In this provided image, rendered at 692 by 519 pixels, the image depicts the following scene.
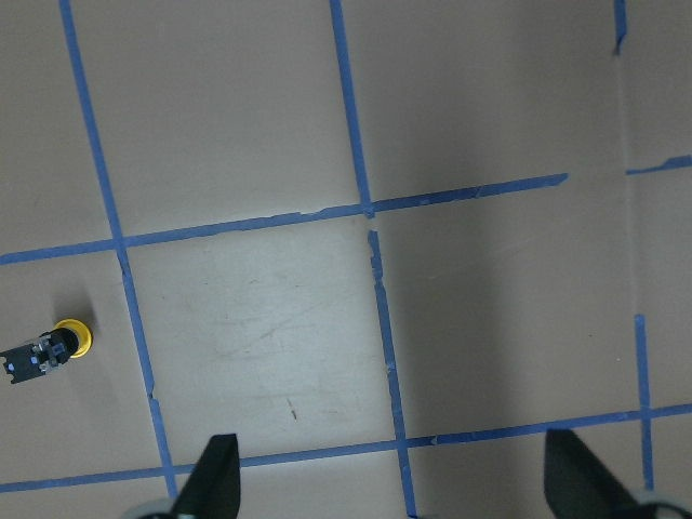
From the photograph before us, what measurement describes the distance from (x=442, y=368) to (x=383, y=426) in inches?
3.34

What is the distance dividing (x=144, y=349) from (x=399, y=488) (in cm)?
29.3

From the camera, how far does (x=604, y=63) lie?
1.439ft

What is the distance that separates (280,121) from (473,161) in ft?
0.581

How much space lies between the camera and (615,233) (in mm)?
466

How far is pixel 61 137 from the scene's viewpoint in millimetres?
462

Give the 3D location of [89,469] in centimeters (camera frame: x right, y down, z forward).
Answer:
(-27.6, 22.0, 52.3)

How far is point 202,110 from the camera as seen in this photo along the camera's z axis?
45.5 centimetres

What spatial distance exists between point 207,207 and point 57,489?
343 mm

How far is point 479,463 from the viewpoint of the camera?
51.1cm

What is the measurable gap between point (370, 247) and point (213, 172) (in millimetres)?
160

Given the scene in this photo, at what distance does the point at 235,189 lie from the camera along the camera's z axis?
468 millimetres

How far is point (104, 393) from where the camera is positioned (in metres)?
0.508

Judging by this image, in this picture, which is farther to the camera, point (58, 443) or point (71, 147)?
point (58, 443)

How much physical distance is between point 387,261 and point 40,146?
338mm

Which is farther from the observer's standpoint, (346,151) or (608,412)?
(608,412)

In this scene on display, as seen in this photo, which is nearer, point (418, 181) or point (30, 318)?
point (418, 181)

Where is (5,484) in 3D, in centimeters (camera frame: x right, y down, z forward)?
(-36.7, 23.9, 52.8)

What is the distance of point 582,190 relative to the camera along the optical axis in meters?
0.460

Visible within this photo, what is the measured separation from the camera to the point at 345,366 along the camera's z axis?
496 millimetres

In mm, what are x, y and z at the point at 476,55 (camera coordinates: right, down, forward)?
(106, -177, 440)
